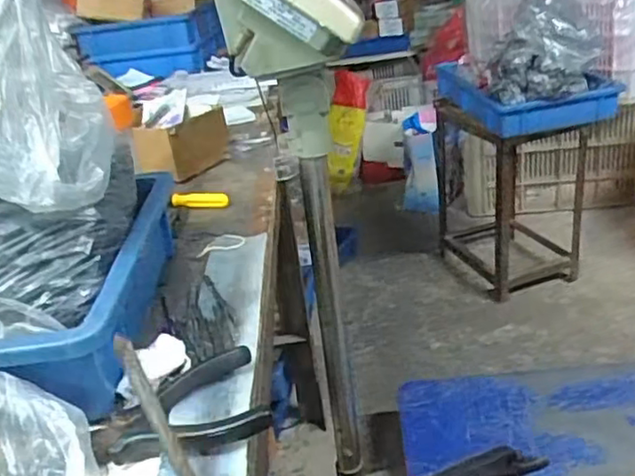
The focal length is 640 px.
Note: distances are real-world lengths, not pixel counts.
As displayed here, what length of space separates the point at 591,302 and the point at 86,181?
1389 mm

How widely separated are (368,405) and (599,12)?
112.9 centimetres

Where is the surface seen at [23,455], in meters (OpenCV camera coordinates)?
(-0.160, 0.118, 0.351)

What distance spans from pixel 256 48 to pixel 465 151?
143.7 cm

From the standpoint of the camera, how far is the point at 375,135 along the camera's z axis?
2394mm

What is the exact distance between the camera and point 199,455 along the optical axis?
36.9cm

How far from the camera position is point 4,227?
0.446 meters

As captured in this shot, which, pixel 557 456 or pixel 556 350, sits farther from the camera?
pixel 556 350

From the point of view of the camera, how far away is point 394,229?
77.03 inches

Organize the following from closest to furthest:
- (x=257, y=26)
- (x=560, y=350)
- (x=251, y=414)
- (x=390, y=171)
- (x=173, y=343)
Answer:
1. (x=251, y=414)
2. (x=173, y=343)
3. (x=257, y=26)
4. (x=560, y=350)
5. (x=390, y=171)

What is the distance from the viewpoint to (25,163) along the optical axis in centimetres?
41.3

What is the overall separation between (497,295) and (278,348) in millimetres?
691

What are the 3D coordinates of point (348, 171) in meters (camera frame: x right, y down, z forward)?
(0.117, -0.250, 2.425)

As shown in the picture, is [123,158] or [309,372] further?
[309,372]

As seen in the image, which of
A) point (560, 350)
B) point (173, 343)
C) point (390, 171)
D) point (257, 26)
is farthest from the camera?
point (390, 171)

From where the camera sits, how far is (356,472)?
1.074 metres

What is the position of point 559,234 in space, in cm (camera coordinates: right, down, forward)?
(76.8, -1.0, 204.3)

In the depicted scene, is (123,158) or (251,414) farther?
(123,158)

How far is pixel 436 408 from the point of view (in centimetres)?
114.6

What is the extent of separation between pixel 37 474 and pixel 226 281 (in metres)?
0.238

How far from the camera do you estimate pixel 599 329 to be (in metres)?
1.464

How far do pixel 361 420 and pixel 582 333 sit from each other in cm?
57.9

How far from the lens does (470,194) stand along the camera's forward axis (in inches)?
82.10
